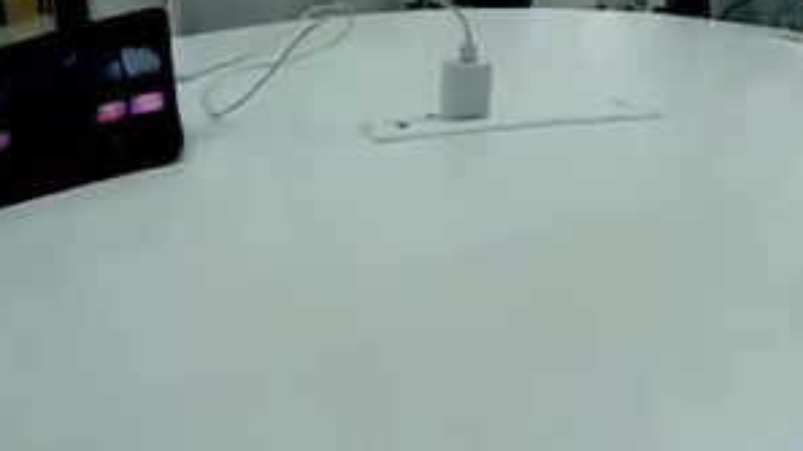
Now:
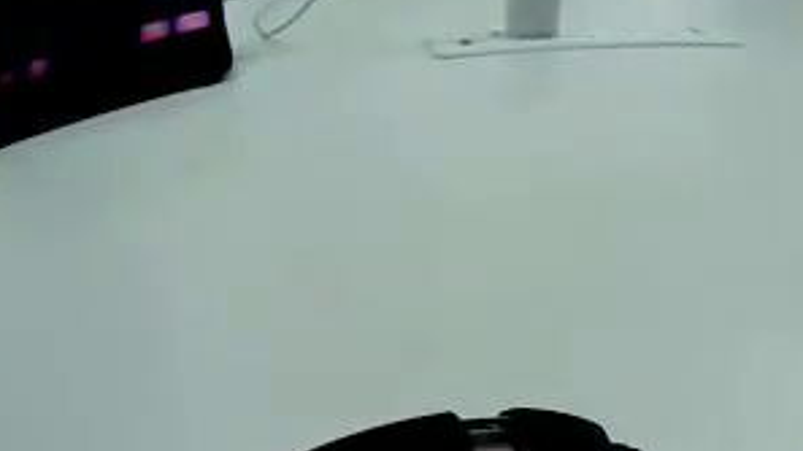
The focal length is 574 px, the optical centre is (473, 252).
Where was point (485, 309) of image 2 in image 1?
[428, 387]
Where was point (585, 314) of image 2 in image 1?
[518, 389]
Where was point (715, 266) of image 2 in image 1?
[636, 338]
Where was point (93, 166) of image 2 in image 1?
[56, 244]
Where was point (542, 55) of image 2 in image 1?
[476, 136]
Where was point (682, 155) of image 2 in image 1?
[608, 232]
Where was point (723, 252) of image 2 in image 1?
[644, 325]
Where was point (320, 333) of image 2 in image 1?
[281, 412]
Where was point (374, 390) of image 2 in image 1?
out of view
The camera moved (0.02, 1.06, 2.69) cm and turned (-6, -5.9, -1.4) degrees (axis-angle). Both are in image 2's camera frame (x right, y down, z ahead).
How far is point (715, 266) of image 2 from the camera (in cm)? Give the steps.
In image 1: (636, 338)
Lens distortion: too large to triangulate
Depth by eye ≈ 24.4 cm
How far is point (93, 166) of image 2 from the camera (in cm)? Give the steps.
In image 1: (56, 244)
Lens distortion: too large to triangulate
Depth by eye ≈ 32.0 cm
